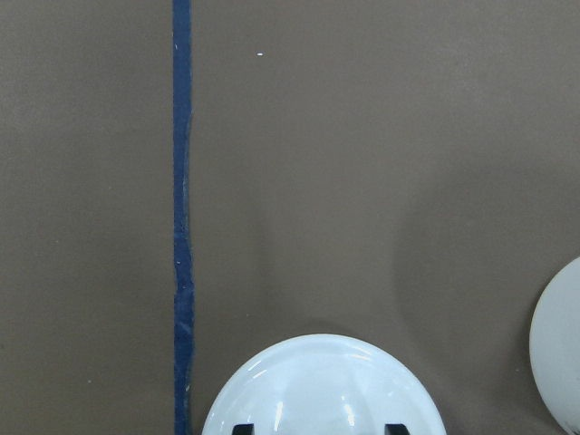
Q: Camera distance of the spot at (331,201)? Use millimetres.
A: 208 millimetres
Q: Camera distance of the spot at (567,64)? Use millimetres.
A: 216 millimetres
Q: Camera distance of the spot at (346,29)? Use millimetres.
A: 219 millimetres
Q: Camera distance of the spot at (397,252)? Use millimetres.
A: 204 millimetres
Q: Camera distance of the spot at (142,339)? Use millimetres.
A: 199 millimetres
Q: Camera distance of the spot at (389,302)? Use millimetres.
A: 201 millimetres
